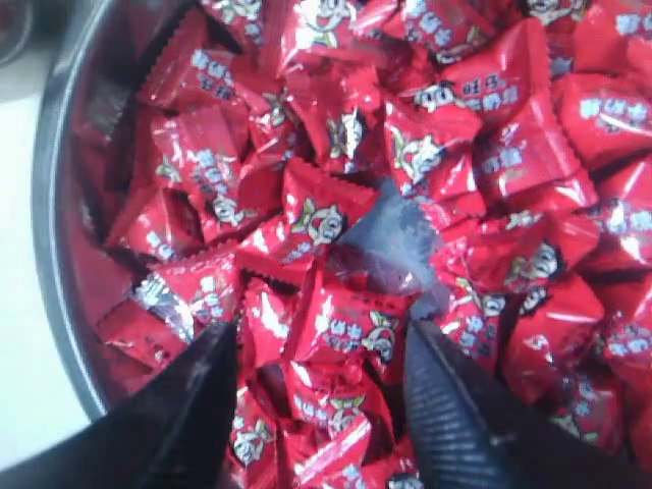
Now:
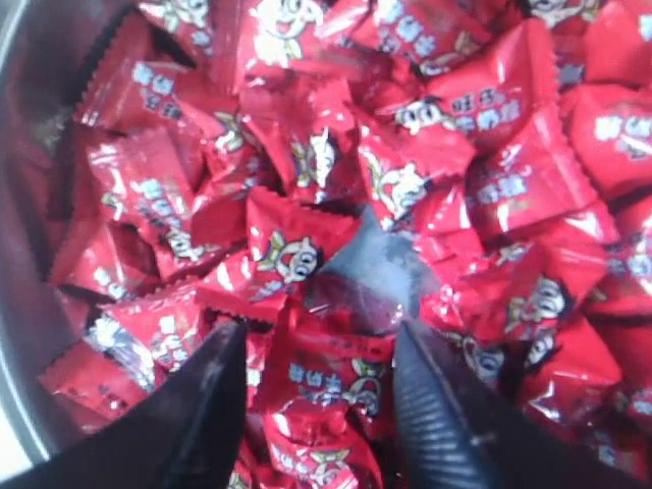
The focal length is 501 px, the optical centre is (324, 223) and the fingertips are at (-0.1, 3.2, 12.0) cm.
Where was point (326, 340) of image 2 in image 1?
[348, 296]
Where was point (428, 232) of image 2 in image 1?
[440, 197]
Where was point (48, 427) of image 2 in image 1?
[97, 377]
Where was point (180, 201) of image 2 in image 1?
[229, 169]
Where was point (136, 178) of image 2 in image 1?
[192, 149]
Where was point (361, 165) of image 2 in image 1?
[385, 138]
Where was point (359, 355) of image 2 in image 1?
[376, 308]
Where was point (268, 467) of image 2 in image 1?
[289, 417]
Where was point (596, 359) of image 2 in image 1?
[580, 303]
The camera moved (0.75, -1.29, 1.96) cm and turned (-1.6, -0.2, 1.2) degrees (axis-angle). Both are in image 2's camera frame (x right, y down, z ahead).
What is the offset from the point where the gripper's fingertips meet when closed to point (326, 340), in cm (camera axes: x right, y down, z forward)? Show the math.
Same point in image 1: (348, 296)
Lens distortion: small
Without the rotation = (348, 296) rotated by (1.6, 0.2, -1.2) degrees = (351, 281)
Shift in y = 281 - 340 = -59 px
Pixels from centre = 281 - 223 = 58 px
Depth = (focal length * move down - pixels from centre * move ahead) / shift = (501 * (-1.29) - 58 * 1.96) / (-59) = (-646.29 - 113.68) / (-59) = -759.97 / (-59) = 12.9 cm
Right of the camera = (x - centre x) * depth / focal length = (326 - 324) * 12.9 / 501 = 0.1 cm
Down from the camera = (y - centre y) * depth / focal length = (340 - 223) * 12.9 / 501 = 3.0 cm
Offset = (right, down, depth) - fingertips = (0.1, 3.0, 12.9) - (-0.1, 3.2, 12.0) = (0.2, -0.2, 0.9) cm
Would closing now pinch that exact spot? maybe
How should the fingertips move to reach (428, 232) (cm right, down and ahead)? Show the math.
Same point in image 1: (440, 197)
Lens distortion: small
Without the rotation = (440, 197) rotated by (1.6, 0.2, -1.2) degrees = (441, 180)
Shift in y = 180 - 232 = -52 px
Pixels from centre = 180 - 223 = -43 px
Depth = (focal length * move down - pixels from centre * move ahead) / shift = (501 * (-1.29) - (-43) * 1.96) / (-52) = (-646.29 - (-84.28)) / (-52) = -562.01 / (-52) = 10.8 cm
Right of the camera = (x - centre x) * depth / focal length = (428 - 324) * 10.8 / 501 = 2.2 cm
Down from the camera = (y - centre y) * depth / focal length = (232 - 223) * 10.8 / 501 = 0.2 cm
Offset = (right, down, depth) - fingertips = (2.2, 0.2, 10.8) - (-0.1, 3.2, 12.0) = (2.3, -3.0, -1.2) cm
Would closing now pinch that exact spot? no
